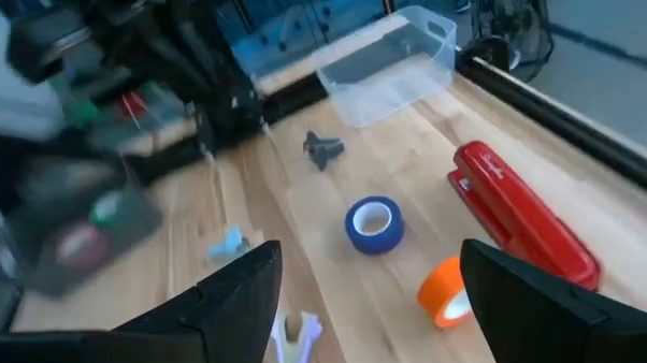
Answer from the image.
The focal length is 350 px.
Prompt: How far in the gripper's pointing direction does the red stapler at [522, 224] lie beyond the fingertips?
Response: ~16.9 centimetres

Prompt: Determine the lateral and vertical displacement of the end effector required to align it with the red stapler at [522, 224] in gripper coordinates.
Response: 14.1 centimetres right; 7.1 centimetres down

